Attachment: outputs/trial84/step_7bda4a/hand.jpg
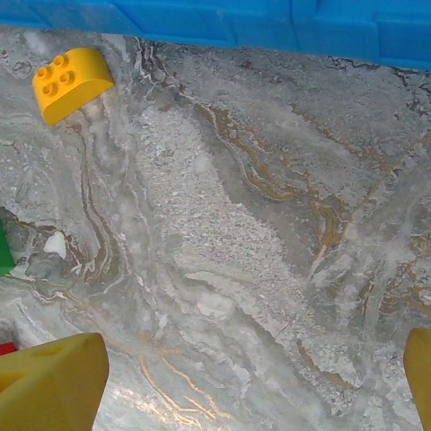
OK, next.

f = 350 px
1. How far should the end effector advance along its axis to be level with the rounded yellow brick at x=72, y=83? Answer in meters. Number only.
0.202
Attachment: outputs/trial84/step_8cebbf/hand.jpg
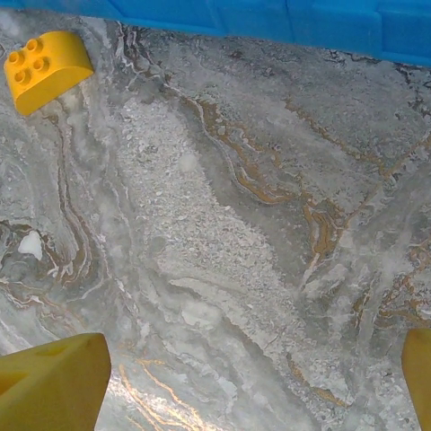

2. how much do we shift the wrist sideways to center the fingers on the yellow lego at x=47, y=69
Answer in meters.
left: 0.137
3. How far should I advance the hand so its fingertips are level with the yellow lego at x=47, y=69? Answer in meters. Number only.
0.183
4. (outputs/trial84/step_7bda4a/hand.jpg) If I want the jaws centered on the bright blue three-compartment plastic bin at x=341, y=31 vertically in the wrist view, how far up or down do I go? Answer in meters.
up: 0.081
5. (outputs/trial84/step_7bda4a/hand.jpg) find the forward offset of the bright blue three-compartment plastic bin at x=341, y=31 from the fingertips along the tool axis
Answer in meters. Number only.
0.125
